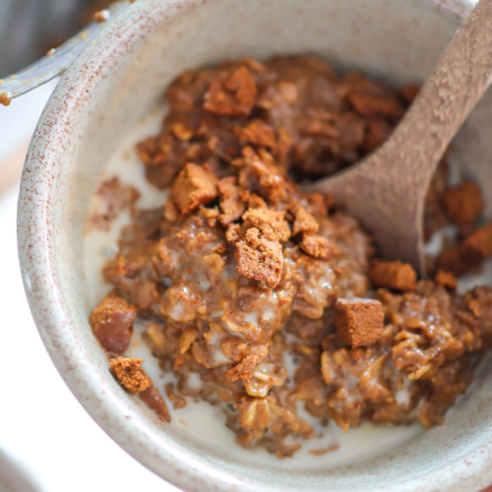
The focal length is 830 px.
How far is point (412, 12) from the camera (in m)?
0.222
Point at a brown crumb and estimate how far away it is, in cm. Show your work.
Location: (113, 323)
Edge pixels: (113, 290), (115, 353)
Size in pixels = sqrt((115 - 113)^2 + (353 - 290)^2) = 63 px
Real size ≈ 1.6 cm
Depth = focal length * real size / size in pixels = 830 * 1.6 / 63 = 21.1 cm
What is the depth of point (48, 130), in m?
0.199
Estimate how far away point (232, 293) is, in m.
0.203
